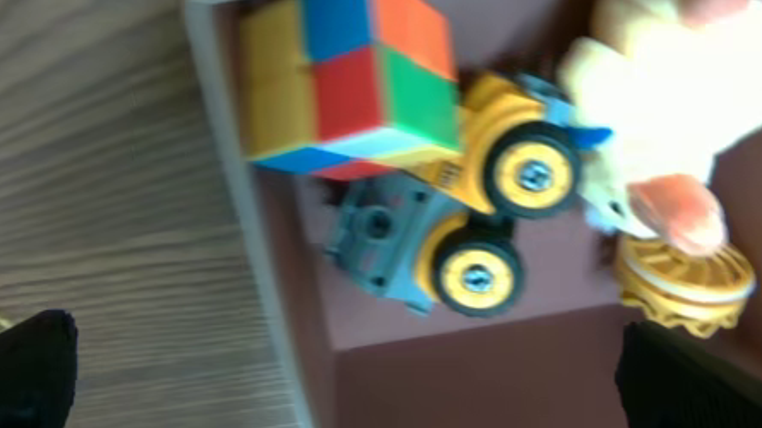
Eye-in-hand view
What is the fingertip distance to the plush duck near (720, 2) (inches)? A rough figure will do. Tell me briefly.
Something like 5 inches.
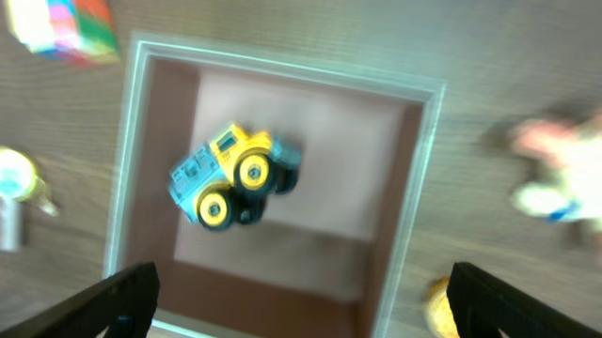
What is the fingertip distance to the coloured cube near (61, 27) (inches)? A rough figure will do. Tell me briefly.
Something like 12 inches.
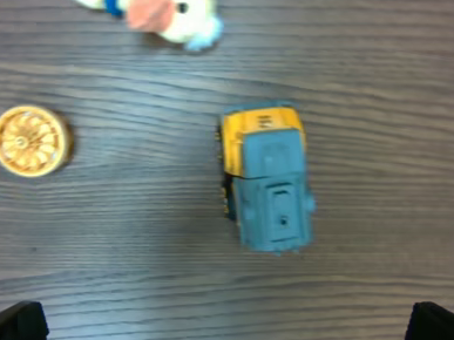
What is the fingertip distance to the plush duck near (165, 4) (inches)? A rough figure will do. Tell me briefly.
Something like 8 inches.
